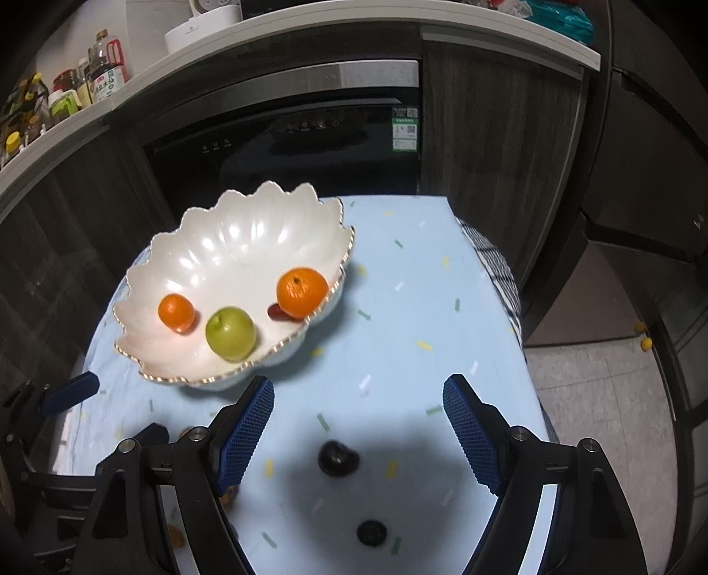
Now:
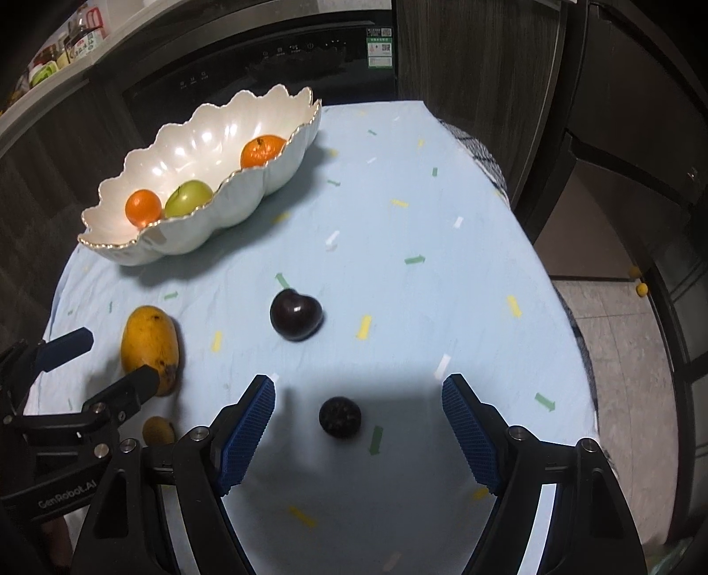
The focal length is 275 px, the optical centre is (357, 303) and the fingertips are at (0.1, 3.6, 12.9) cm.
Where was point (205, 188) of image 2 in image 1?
[245, 317]
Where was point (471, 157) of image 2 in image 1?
[490, 279]
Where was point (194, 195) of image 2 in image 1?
[236, 326]
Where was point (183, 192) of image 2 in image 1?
[225, 321]
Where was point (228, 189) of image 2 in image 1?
[276, 354]
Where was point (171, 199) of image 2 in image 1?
[211, 323]
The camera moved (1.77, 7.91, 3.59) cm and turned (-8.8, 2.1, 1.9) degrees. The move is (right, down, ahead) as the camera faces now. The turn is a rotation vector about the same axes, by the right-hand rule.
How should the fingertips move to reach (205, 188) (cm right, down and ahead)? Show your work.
Match in image 1: (245, 317)
Lens distortion: too large to triangulate
Depth ≈ 18.5 cm
Right of the camera ≈ -12.4 cm
Down from the camera ≈ -9.4 cm
Offset = (right, down, depth) - fingertips = (-12.4, -9.4, 18.5) - (0.1, 3.6, 12.9) = (-12.5, -13.0, 5.6) cm
If I closed now, would that point be between the fingertips? no
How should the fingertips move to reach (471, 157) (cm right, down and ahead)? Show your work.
Match in image 1: (490, 279)
Lens distortion: too large to triangulate
Depth ≈ 22.7 cm
Right of the camera ≈ 11.2 cm
Down from the camera ≈ -14.5 cm
Offset = (right, down, depth) - fingertips = (11.2, -14.5, 22.7) - (0.1, 3.6, 12.9) = (11.1, -18.1, 9.8) cm
If I closed now, would that point be between the fingertips? no
